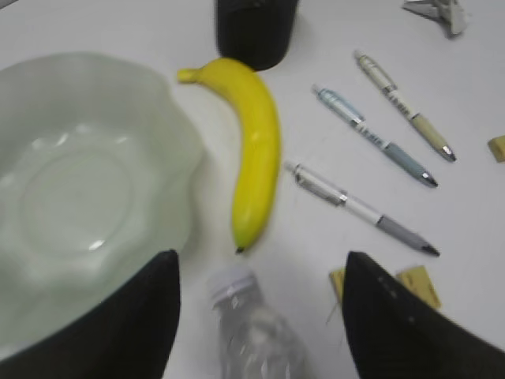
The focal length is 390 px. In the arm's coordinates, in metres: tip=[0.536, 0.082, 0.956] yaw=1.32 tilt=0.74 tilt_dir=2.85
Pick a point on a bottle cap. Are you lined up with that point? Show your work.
Bottle cap: pixel (230, 284)
Where the gripper would land if it went straight down: (248, 309)
Offset right in the picture ≈ -0.012 m
Offset up in the picture ≈ 0.016 m
Picture right, in the arm's axes = (cos(yaw), sin(yaw)) = (cos(1.32), sin(1.32)) = (0.248, 0.969)
Picture up, in the arm's axes = (-sin(yaw), cos(yaw)) = (-0.969, 0.248)
Move = offset right × picture right + offset up × picture up = -0.012 × (0.248, 0.969) + 0.016 × (-0.969, 0.248) = (-0.018, -0.008) m
New position = tip + move = (0.536, 0.082) + (-0.018, -0.008) = (0.518, 0.074) m
Distance to move = √((-0.018)² + (-0.008)²) = 0.01970 m
Lined up (within 0.02 m)? 0.01970 < 0.02, so yes
